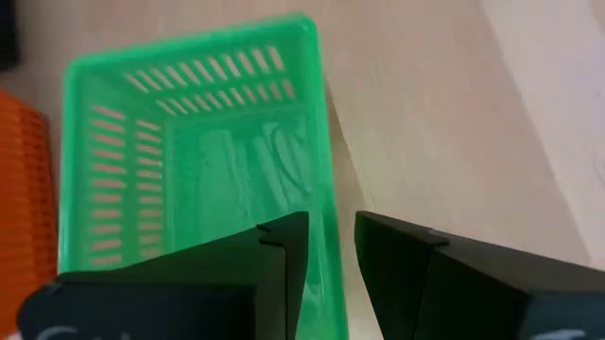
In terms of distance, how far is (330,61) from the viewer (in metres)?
0.166

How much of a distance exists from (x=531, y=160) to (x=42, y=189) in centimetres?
27.3

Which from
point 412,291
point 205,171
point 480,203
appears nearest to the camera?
point 412,291

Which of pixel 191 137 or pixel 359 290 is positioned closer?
pixel 359 290

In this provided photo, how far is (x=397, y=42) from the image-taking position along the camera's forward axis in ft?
0.529

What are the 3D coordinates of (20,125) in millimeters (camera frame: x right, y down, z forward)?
(-169, -28, 179)

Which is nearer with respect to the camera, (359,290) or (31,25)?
(359,290)

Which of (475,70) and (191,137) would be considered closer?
(475,70)

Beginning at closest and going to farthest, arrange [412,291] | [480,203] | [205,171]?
[412,291], [480,203], [205,171]

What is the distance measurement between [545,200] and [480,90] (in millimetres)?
60

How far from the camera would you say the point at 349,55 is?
165 mm

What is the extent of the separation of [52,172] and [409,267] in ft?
0.742

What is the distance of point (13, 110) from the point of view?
0.177 meters

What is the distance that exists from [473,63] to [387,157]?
6.4 centimetres

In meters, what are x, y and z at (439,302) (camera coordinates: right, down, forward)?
(0.025, 0.024, 0.056)

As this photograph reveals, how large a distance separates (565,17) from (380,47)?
89mm

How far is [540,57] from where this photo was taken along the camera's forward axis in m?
0.148

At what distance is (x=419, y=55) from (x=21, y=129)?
9.10 inches

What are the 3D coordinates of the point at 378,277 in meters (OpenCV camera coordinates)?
(0.020, 0.029, 0.084)

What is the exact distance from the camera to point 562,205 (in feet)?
0.457

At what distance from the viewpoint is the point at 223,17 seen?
0.597 feet

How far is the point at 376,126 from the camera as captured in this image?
0.517 feet

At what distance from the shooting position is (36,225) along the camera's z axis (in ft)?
0.584
